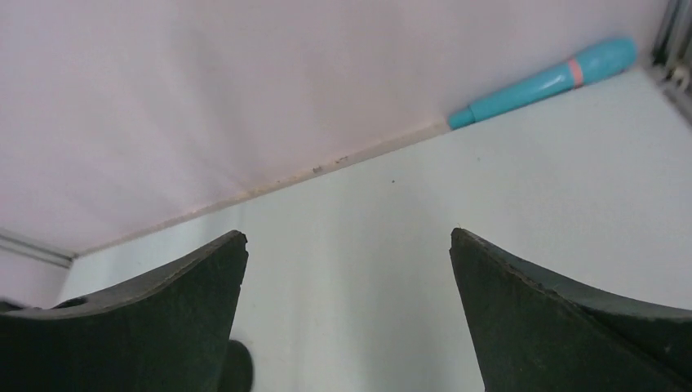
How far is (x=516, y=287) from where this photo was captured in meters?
0.091

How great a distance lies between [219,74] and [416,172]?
0.292 metres

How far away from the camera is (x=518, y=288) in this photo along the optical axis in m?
0.090

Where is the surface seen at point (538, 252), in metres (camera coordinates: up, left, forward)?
(-0.060, -0.204, 0.377)

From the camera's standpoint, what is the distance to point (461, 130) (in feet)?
1.619

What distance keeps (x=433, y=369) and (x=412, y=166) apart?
0.261 m

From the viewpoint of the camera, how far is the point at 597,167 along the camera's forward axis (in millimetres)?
391

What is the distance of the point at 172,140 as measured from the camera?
540 millimetres

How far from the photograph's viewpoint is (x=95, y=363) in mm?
62

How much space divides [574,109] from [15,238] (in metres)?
1.050

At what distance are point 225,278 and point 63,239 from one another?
885 millimetres

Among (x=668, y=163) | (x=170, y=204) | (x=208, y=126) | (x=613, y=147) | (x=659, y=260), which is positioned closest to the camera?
(x=659, y=260)

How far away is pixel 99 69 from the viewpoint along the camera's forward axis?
427 mm

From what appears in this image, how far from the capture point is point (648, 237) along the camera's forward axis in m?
0.340

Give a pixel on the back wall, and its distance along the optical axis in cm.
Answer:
(245, 98), 48.4 cm

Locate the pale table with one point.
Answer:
[392,269]

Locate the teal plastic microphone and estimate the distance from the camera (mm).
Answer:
(543, 80), 462 mm

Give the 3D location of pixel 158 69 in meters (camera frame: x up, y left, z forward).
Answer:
(0.159, 0.237, 0.433)

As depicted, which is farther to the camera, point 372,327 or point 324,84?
point 324,84

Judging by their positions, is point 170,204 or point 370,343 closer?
point 370,343
